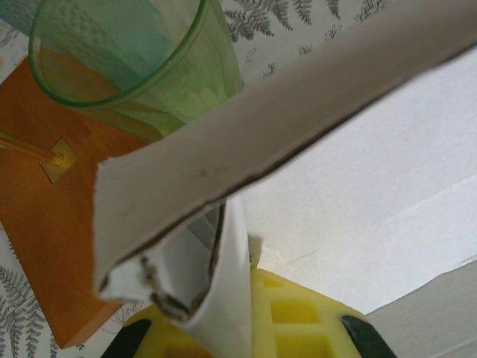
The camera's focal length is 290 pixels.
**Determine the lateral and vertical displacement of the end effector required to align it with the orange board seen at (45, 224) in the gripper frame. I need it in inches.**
left: 5.2 in, down: 1.5 in

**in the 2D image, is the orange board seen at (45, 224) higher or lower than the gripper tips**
higher

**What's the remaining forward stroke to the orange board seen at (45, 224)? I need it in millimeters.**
about 89 mm

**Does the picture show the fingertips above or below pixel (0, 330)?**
above

